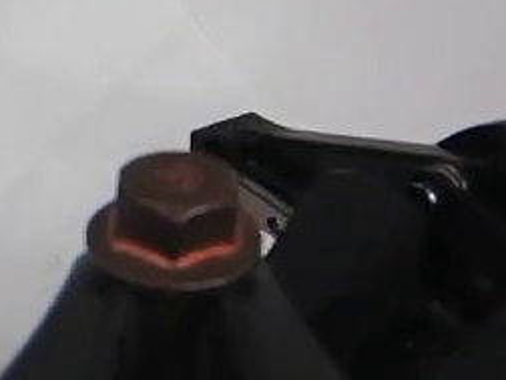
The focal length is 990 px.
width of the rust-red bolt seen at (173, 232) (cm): 1.8
